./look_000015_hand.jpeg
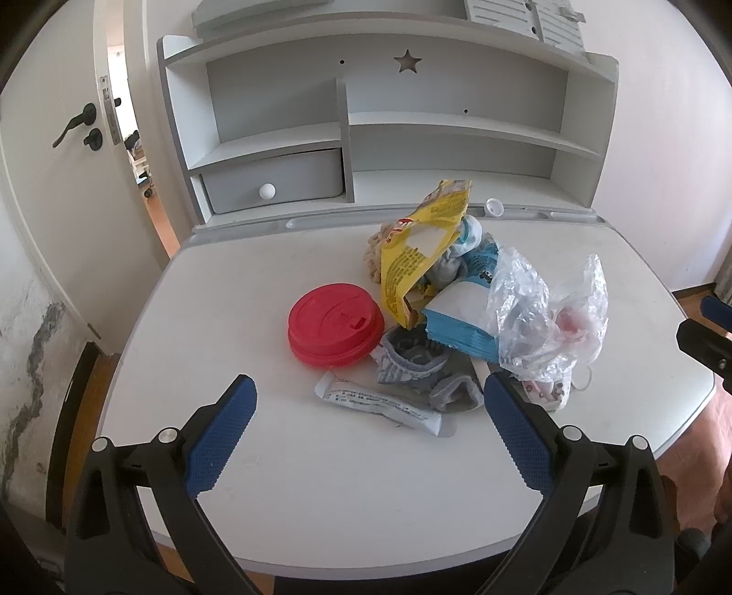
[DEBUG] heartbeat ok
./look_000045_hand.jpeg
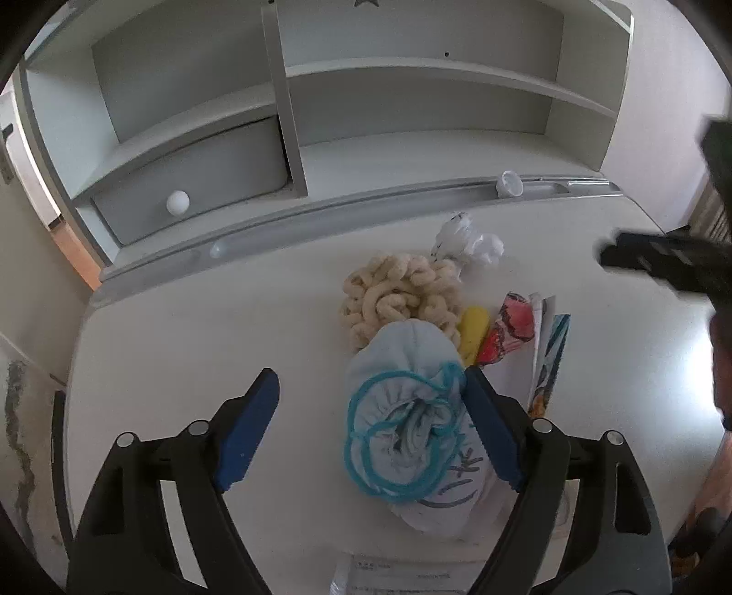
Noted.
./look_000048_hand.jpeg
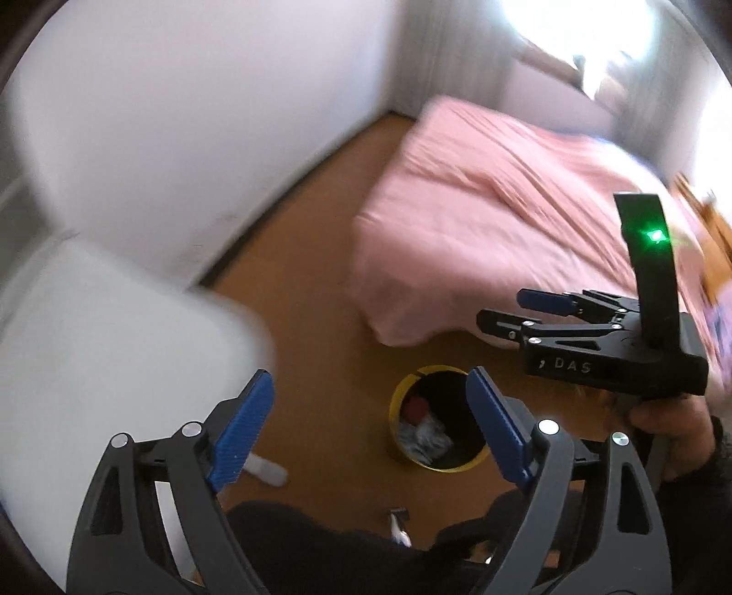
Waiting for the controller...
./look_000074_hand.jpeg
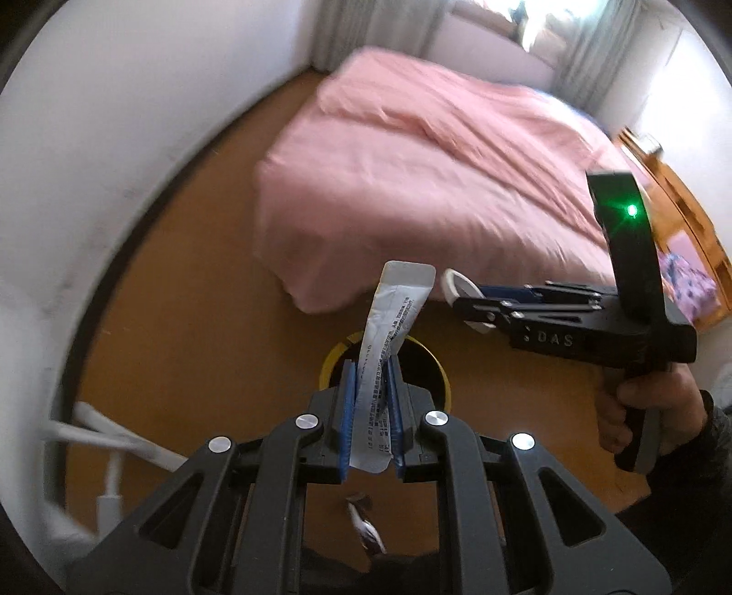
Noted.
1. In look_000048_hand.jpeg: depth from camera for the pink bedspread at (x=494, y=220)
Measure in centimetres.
73.6 centimeters.
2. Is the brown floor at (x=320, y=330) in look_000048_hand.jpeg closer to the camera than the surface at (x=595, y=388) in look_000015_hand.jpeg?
No.
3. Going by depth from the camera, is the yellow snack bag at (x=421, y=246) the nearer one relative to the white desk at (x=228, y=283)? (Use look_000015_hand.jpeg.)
Yes.
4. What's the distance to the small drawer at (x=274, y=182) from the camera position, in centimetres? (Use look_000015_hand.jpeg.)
38.4 centimeters.
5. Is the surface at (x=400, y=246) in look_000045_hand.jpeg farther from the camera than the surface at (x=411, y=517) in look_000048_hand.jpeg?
No.
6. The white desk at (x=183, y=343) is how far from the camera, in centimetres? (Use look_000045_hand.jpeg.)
16.8 centimeters.
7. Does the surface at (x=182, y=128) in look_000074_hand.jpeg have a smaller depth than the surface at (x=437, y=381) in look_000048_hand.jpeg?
No.
